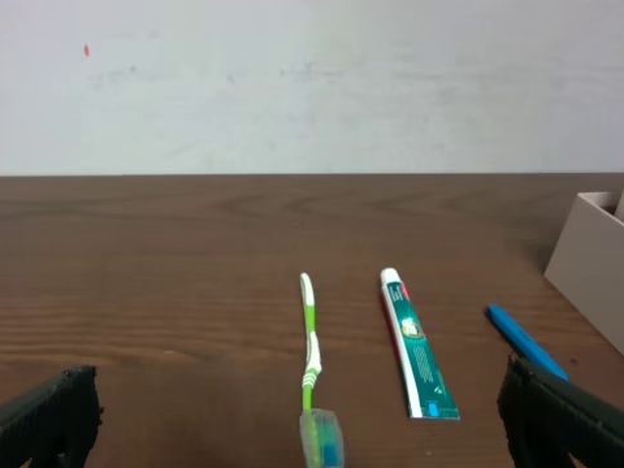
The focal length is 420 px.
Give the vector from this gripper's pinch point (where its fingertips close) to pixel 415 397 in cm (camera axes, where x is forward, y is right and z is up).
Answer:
(19.3, 7.5, -7.7)

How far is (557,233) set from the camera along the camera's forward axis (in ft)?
1.674

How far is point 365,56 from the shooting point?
0.547 metres

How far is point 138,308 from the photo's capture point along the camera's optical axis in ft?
1.175

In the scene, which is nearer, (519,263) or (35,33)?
(519,263)

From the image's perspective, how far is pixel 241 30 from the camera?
51.2cm

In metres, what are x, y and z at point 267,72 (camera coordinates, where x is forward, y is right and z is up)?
(0.542, -0.059, 0.209)

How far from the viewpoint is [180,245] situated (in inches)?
17.59

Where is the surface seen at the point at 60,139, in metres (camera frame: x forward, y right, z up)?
(0.556, -0.343, 0.129)

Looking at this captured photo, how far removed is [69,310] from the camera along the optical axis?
34.9cm

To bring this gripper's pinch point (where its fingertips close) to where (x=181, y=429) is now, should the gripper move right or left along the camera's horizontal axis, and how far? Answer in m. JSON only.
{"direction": "left", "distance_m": 0.078}

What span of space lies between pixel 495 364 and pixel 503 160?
1.359 feet

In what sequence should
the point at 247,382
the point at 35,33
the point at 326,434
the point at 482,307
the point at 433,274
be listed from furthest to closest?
the point at 35,33, the point at 433,274, the point at 482,307, the point at 247,382, the point at 326,434

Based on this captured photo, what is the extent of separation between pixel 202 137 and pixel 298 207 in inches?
6.83

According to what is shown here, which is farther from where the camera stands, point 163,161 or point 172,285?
point 163,161

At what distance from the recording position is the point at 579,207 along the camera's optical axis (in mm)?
379

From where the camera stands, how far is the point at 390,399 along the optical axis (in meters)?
0.295

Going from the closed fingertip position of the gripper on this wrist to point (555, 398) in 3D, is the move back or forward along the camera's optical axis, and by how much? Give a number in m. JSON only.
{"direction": "back", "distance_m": 0.019}

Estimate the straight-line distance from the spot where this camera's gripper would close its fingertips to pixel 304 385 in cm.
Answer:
21.3

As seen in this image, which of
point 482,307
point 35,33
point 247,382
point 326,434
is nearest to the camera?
point 326,434

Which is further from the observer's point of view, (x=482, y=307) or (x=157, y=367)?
(x=482, y=307)

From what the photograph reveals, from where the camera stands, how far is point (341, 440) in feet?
0.859

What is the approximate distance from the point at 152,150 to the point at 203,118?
3.39 inches

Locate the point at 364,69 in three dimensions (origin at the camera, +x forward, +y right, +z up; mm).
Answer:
(555, 68, 215)

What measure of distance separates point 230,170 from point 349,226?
0.696ft

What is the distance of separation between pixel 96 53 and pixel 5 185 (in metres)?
0.221

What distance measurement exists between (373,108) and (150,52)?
0.980 feet
